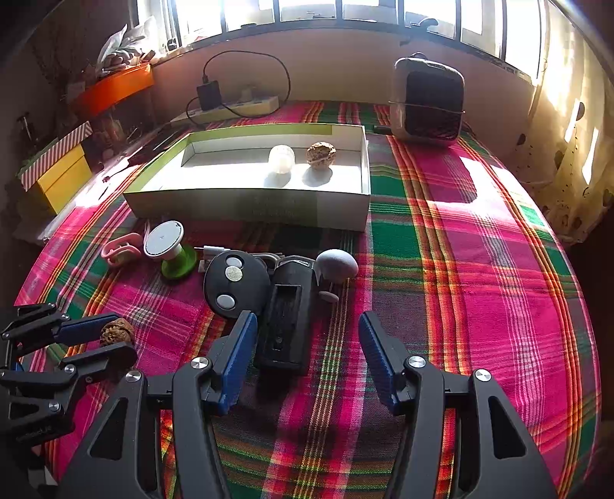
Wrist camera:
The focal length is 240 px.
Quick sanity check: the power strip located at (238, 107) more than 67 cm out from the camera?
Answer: no
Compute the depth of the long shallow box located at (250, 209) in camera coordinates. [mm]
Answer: 182
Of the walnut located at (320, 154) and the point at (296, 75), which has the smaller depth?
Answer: walnut located at (320, 154)
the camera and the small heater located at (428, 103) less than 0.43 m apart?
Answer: yes
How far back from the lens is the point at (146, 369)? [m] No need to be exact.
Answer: 0.11
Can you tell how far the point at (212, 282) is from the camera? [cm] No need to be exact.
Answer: 13
